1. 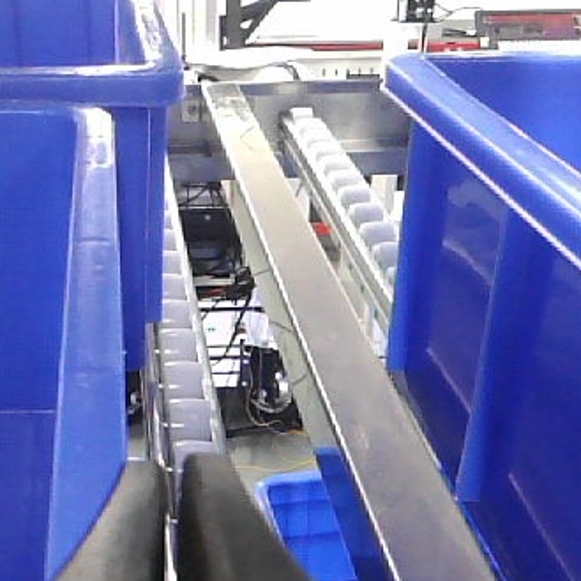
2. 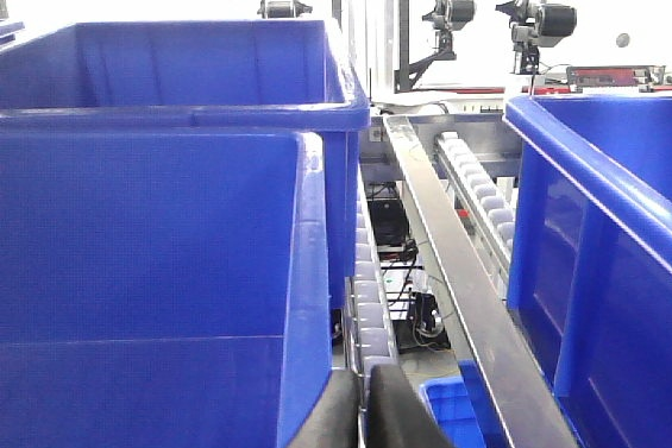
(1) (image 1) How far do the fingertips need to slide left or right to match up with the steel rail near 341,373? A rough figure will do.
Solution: right: 0.09 meters
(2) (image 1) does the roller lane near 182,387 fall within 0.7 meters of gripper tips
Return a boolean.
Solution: true
